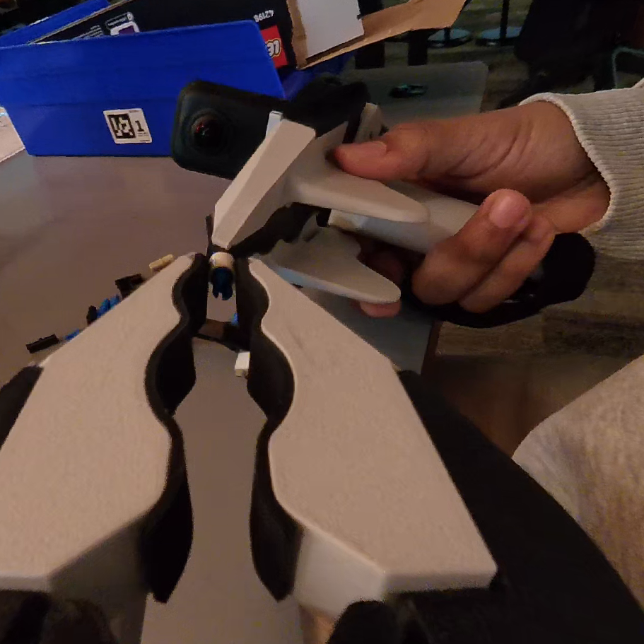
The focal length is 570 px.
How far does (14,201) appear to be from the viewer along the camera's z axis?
43.6 centimetres

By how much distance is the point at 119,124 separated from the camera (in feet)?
1.515

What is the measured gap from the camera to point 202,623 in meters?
0.174

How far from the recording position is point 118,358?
0.092m

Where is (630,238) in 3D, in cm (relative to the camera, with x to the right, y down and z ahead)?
(12.4, -3.6, 26.4)

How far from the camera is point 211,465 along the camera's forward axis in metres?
0.220

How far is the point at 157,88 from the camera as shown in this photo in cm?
42.6

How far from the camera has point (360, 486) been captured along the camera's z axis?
0.252ft

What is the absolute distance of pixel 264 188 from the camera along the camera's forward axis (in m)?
0.166

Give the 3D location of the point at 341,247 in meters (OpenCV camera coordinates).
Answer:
(0.004, -0.030, 0.231)

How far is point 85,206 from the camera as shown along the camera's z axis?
1.359 ft

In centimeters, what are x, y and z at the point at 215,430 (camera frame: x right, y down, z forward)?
(-4.8, 4.5, 23.4)
